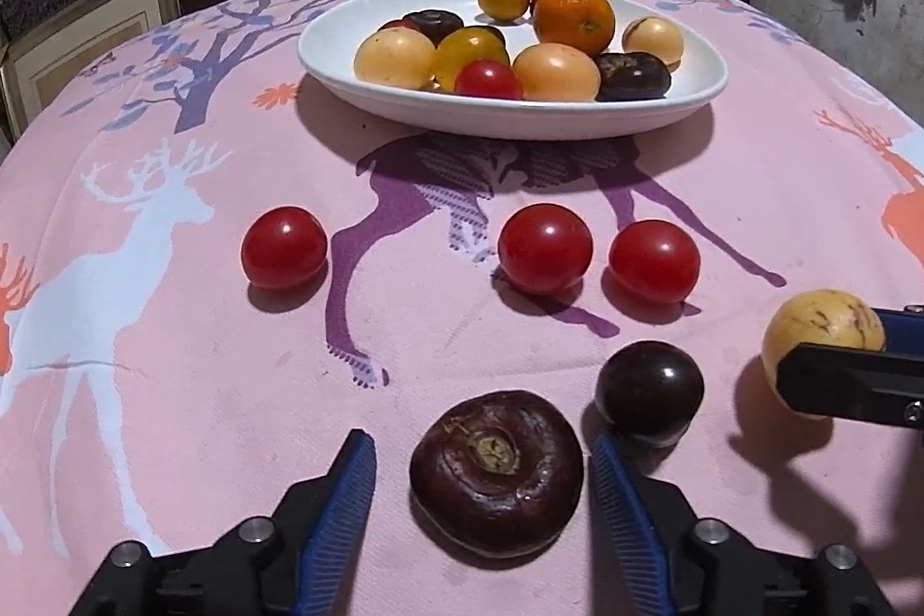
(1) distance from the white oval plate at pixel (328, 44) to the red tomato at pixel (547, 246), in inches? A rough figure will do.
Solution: 8
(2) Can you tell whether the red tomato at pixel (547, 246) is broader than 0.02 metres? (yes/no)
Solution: yes
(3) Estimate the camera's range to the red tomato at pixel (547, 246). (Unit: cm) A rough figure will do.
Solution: 14
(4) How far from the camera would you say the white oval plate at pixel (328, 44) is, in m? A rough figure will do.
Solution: 0.23
